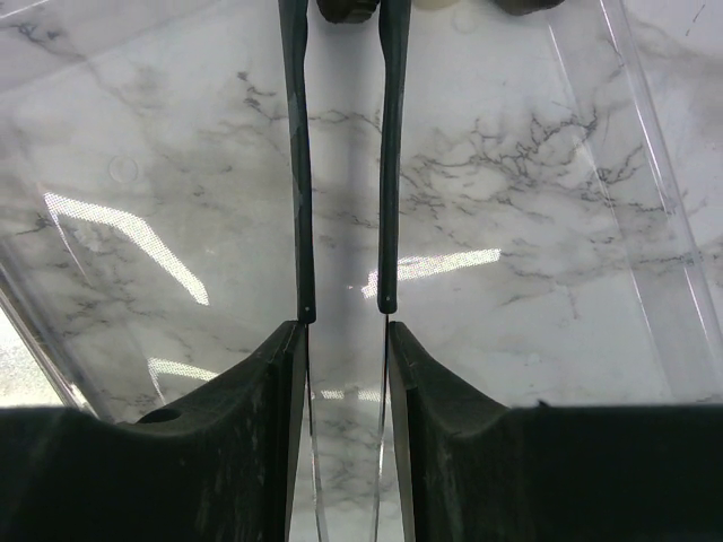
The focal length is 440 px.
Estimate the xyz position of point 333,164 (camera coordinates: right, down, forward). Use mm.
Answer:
(-12, -43, 175)

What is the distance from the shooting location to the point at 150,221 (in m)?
0.168

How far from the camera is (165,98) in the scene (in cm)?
16.2

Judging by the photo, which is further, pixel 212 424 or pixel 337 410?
pixel 337 410

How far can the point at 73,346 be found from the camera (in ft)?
0.555

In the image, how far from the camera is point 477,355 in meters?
0.196

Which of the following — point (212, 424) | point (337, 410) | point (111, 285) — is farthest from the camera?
point (337, 410)

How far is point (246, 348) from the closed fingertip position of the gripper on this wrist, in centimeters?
5.4

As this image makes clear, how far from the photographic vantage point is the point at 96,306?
0.556 ft

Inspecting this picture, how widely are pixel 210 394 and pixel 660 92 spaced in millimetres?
216

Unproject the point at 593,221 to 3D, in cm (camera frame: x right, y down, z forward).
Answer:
(10.1, -2.3, 19.5)

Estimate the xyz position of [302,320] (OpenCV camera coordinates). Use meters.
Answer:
(-0.021, 0.015, 0.147)

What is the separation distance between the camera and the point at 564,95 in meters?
0.184

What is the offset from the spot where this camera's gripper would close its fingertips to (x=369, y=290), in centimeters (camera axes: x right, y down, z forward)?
(0.8, -1.3, 3.5)

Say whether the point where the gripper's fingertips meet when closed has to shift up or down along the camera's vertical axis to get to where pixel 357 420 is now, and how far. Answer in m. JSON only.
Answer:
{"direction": "down", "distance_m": 0.044}

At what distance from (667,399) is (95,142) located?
0.275m

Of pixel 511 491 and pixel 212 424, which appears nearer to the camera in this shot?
pixel 511 491

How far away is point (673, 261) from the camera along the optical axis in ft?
0.668

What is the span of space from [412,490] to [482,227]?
0.436 feet

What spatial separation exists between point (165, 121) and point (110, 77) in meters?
0.024

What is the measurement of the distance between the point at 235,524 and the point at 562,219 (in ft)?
0.571

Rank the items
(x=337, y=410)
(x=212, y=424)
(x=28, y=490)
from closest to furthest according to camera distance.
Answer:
1. (x=28, y=490)
2. (x=212, y=424)
3. (x=337, y=410)

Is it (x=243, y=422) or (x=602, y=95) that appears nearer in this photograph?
(x=243, y=422)

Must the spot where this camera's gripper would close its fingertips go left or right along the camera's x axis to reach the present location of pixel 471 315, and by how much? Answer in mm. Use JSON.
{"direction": "right", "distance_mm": 52}

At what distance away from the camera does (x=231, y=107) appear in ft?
0.545

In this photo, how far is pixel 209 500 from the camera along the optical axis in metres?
0.060

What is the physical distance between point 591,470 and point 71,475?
4.1 cm
